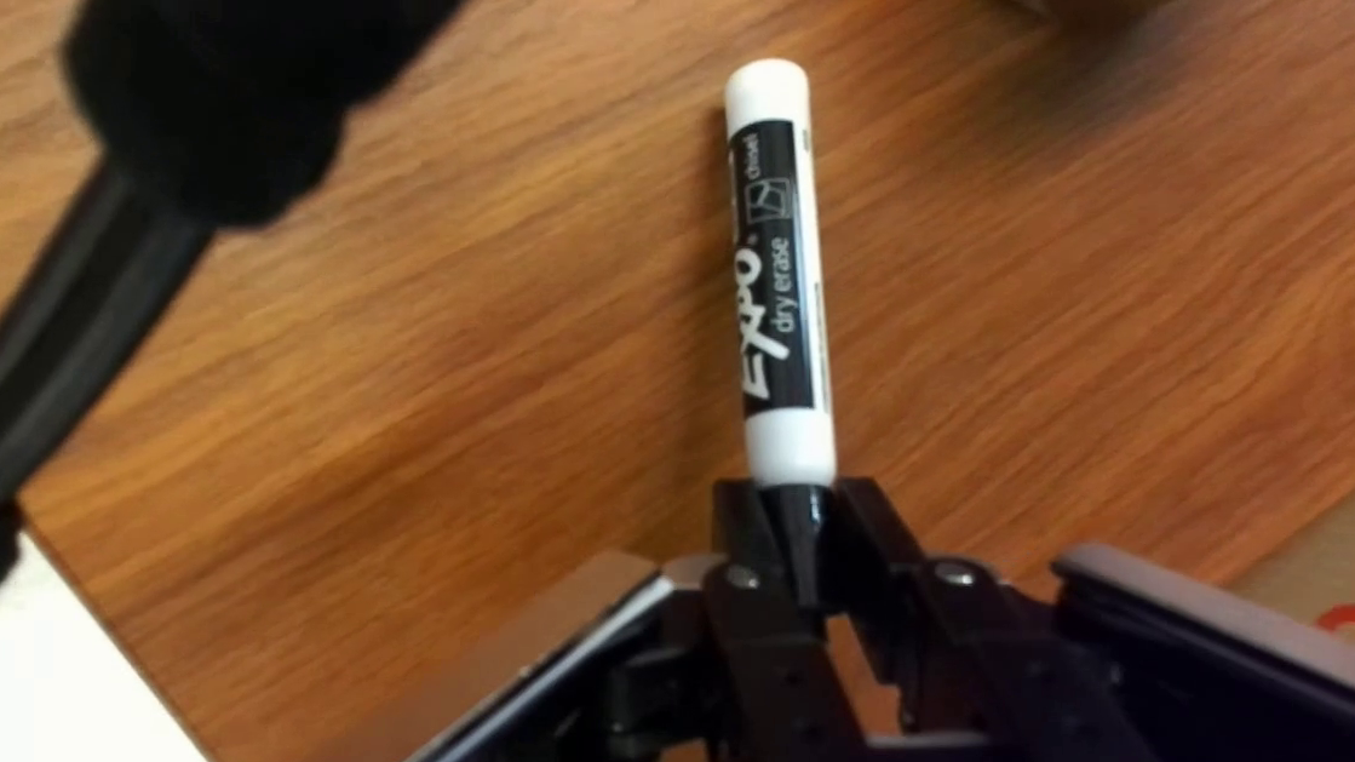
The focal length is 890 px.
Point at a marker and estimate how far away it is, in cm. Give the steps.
Position in the image: (785, 377)
Opposite edges: (740, 336), (823, 330)
Span in pixels = √((823 − 740)² + (336 − 330)²) = 83 px
True span ≈ 1.6 cm
Distance from the camera = focal length × true span ÷ span in pixels = 890 × 1.6 ÷ 83 = 17.2 cm
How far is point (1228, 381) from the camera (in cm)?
24.4
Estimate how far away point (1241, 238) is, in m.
0.240
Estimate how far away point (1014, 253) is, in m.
0.223
